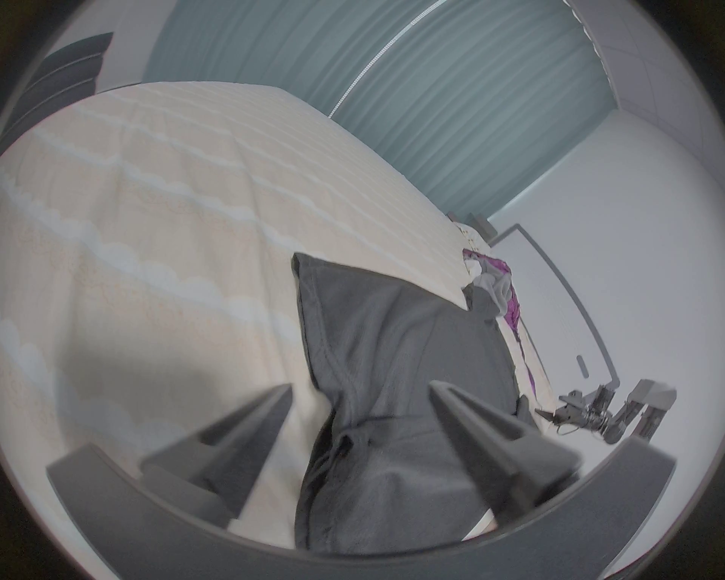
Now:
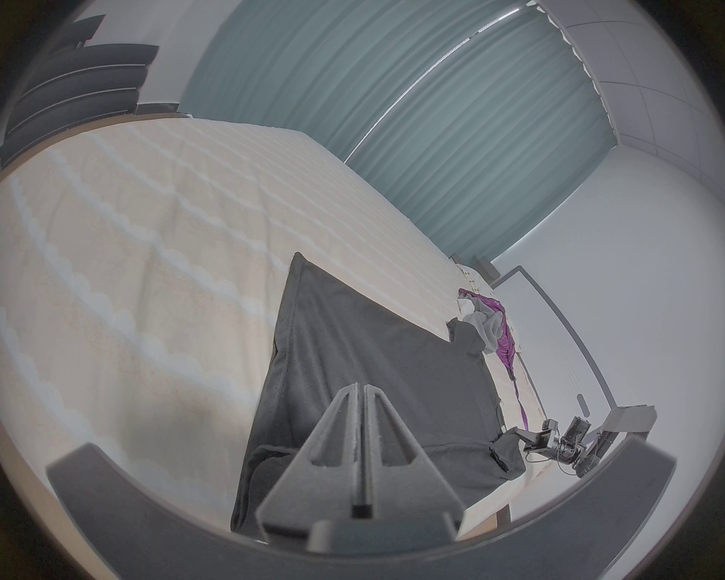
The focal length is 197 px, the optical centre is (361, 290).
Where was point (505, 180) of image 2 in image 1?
[503, 135]
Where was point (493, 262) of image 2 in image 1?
[489, 219]
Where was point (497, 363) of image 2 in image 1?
[505, 326]
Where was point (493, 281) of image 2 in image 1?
[490, 239]
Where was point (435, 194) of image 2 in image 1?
[429, 148]
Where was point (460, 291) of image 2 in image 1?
[464, 252]
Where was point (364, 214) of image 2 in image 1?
[362, 169]
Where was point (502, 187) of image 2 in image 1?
[499, 141]
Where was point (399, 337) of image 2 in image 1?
[428, 315]
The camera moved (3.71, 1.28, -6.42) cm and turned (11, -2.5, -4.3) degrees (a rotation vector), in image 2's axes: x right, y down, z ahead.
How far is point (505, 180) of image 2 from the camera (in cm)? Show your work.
In image 1: (503, 135)
Lens distortion: too large to triangulate
Estimated depth ~ 133.1 cm
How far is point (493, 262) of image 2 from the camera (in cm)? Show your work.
In image 1: (489, 219)
Lens distortion: too large to triangulate
Estimated depth ~ 186.0 cm
